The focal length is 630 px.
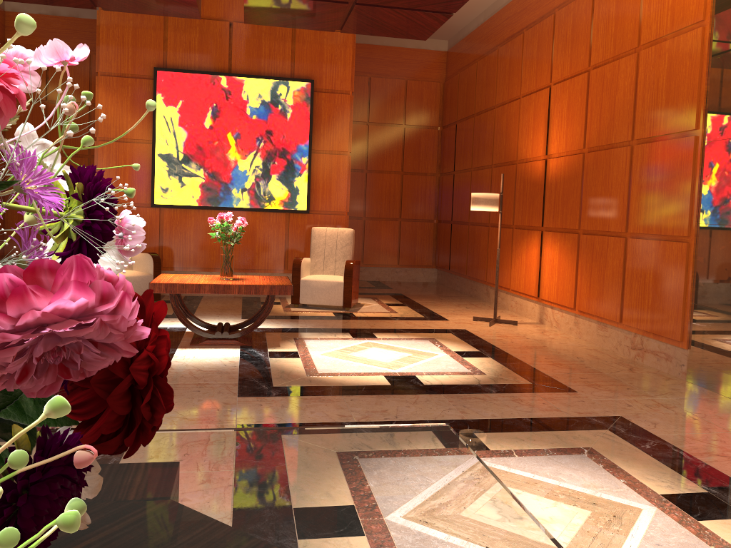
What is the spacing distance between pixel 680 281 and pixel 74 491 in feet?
16.8

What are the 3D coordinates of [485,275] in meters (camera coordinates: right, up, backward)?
(1.65, -0.37, -8.74)

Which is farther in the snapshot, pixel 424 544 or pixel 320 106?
pixel 320 106

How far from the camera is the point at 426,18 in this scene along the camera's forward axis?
6.82m

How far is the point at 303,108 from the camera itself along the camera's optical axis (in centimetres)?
822

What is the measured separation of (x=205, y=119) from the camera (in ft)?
26.3

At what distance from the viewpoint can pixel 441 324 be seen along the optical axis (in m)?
6.84

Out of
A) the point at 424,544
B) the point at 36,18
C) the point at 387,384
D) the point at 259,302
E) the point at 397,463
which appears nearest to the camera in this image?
the point at 424,544

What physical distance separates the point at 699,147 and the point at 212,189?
558cm

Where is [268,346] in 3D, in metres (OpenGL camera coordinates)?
(-0.82, -0.83, -5.39)

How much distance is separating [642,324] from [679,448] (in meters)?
2.08

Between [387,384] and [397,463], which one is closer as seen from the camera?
[397,463]

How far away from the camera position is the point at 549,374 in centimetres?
480

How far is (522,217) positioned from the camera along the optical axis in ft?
25.0

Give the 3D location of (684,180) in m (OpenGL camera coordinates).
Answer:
(2.43, 0.52, -4.80)

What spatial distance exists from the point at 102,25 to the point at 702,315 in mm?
7268

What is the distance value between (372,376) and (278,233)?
4.12 metres

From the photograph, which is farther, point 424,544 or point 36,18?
point 36,18

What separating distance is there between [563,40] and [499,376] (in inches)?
155

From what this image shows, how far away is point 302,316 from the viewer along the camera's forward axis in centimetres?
698

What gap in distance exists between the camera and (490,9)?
8960 mm

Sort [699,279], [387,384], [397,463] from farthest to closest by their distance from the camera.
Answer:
[699,279]
[387,384]
[397,463]

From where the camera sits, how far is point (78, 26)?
32.0ft
